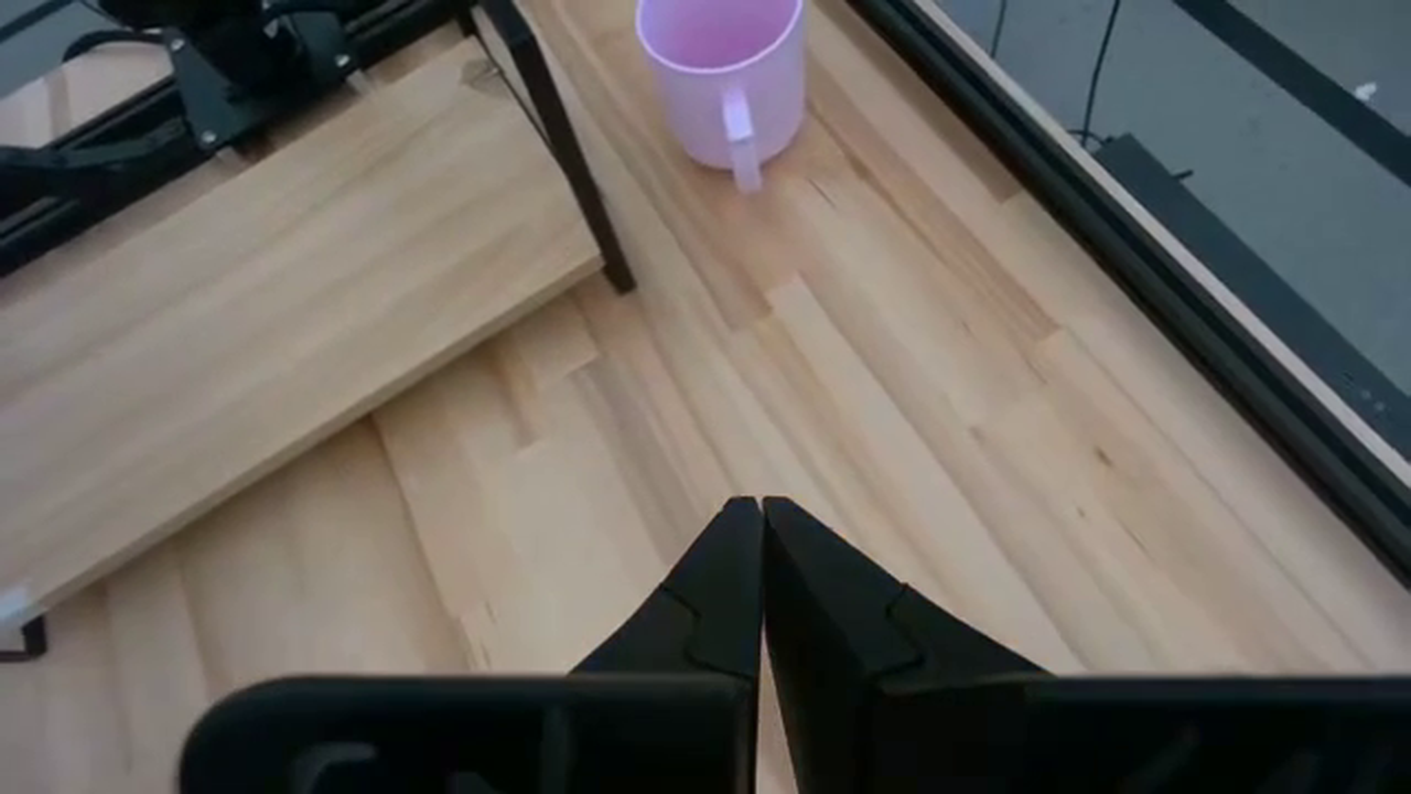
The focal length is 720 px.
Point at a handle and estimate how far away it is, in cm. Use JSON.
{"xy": [733, 102], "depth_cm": 36.1}
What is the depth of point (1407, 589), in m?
0.306
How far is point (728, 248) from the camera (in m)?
0.421
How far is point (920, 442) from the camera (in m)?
0.363
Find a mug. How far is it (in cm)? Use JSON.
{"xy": [722, 45], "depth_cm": 40.2}
